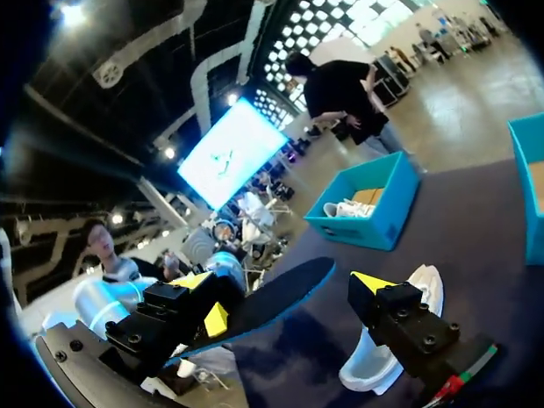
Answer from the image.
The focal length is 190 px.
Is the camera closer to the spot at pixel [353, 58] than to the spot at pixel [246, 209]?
no
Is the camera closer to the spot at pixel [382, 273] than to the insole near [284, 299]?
no
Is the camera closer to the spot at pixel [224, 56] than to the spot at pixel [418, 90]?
no
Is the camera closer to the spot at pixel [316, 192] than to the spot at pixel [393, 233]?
no
